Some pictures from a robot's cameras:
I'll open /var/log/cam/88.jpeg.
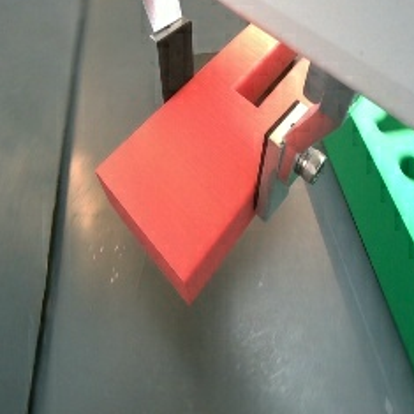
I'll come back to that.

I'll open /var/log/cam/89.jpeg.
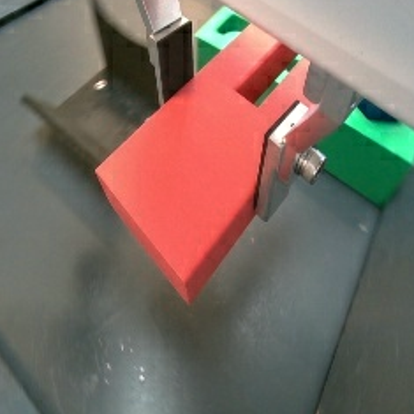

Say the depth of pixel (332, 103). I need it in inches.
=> 3.9 inches.
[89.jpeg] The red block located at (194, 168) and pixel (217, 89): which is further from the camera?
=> Pixel (217, 89).
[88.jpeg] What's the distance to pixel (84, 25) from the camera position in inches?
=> 15.2 inches.
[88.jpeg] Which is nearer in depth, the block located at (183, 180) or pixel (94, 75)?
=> The block located at (183, 180).
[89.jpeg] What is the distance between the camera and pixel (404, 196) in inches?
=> 9.9 inches.
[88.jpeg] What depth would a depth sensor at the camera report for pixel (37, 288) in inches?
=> 8.3 inches.
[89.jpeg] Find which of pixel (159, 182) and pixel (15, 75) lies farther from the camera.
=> Pixel (15, 75).
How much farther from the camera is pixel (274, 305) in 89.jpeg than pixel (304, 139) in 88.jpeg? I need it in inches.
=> 4.4 inches.
